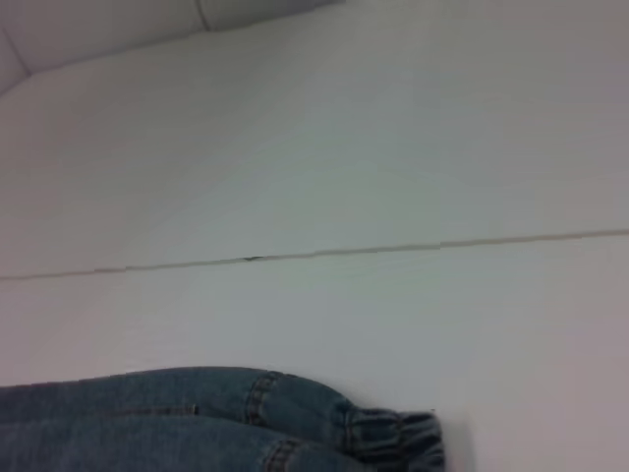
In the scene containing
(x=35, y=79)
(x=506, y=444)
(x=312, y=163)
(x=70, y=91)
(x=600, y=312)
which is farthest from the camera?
(x=35, y=79)

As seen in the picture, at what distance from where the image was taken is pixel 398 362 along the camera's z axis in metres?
0.324

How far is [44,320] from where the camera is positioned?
1.530 feet

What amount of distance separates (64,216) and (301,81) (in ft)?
0.996

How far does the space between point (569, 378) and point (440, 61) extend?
1.397 ft

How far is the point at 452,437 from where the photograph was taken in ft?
0.920

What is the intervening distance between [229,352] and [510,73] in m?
0.374

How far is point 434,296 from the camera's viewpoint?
0.355 m

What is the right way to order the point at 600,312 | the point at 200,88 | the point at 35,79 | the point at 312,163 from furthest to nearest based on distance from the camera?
the point at 35,79 → the point at 200,88 → the point at 312,163 → the point at 600,312

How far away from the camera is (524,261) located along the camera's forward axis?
0.357m

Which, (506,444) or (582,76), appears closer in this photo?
(506,444)

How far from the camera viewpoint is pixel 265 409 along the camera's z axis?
30.3 centimetres

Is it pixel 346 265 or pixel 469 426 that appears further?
pixel 346 265

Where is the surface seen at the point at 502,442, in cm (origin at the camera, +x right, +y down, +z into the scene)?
(8.2, 9.3, 27.0)

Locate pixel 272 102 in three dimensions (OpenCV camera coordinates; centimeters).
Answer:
(-5.4, -15.3, 67.7)

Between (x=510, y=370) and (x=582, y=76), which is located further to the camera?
(x=582, y=76)

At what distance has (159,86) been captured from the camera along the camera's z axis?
2.793 feet

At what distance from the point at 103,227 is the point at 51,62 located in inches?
27.35

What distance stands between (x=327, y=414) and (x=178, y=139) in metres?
0.465

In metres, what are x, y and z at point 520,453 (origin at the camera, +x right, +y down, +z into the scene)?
(0.088, 0.095, 0.264)

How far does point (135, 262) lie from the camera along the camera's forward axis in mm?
493

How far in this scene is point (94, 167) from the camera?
684 millimetres

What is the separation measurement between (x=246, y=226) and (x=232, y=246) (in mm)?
24
